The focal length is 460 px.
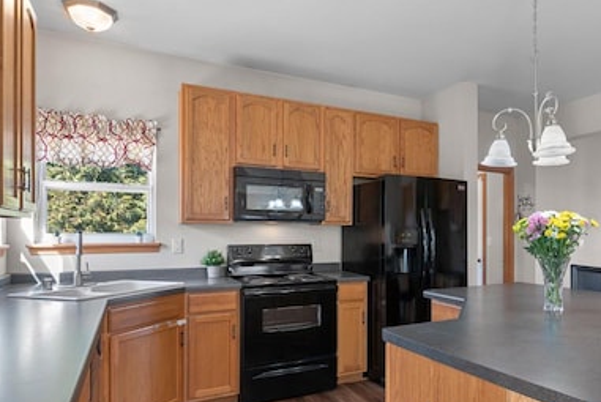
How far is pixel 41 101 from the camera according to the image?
3.57 meters

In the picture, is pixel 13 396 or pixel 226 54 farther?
pixel 226 54

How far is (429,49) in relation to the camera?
3402mm

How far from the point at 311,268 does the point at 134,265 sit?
4.57ft

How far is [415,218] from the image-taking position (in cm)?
371

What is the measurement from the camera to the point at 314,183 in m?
3.85

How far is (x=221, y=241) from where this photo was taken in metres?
3.92

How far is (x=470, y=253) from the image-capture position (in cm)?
400

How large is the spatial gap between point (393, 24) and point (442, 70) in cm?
94

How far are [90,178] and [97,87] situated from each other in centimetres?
67

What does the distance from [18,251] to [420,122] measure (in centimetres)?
331

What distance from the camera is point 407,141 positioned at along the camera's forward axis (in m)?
4.22

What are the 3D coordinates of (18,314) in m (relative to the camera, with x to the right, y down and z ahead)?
(-1.23, 0.52, 2.26)

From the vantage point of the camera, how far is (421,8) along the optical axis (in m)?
2.81

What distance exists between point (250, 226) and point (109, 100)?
1.38 m

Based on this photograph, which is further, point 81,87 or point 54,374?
point 81,87

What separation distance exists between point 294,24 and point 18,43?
5.23 ft

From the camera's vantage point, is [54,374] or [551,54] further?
[551,54]

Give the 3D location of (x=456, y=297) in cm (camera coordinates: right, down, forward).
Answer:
(85, 52, 233)

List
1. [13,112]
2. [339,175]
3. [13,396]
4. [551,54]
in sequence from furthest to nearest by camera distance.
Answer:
[339,175] → [551,54] → [13,112] → [13,396]

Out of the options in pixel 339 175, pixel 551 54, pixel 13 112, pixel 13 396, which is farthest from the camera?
pixel 339 175

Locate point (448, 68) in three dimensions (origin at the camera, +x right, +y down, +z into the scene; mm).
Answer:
(1256, -1105, 3744)

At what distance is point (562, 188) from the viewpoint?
4.78 metres
